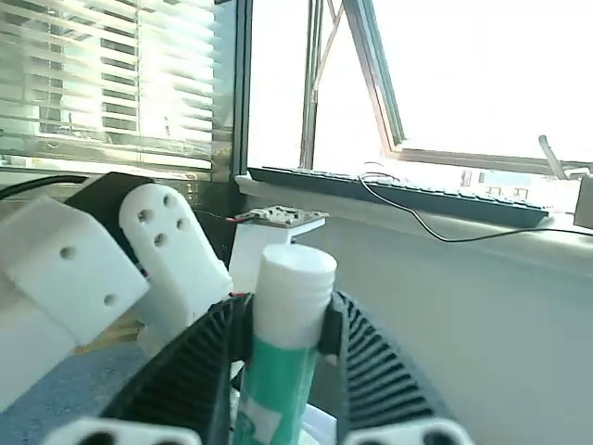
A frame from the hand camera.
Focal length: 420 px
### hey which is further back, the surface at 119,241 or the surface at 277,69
The surface at 277,69.

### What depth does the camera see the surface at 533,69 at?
0.794 metres.

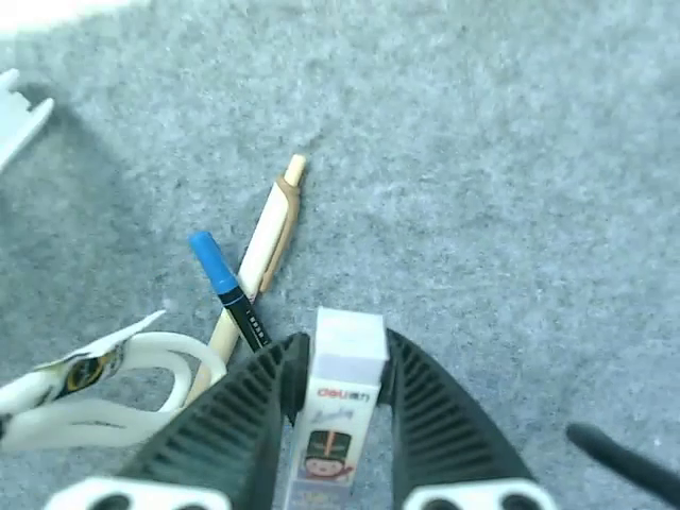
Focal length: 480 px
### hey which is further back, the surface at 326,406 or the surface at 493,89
The surface at 493,89.

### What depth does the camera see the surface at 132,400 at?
0.236 metres.

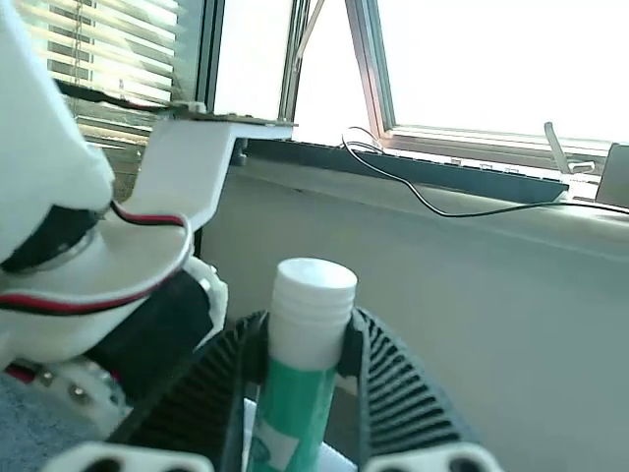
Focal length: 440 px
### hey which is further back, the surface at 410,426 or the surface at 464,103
The surface at 464,103.

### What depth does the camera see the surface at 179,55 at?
0.700 metres.

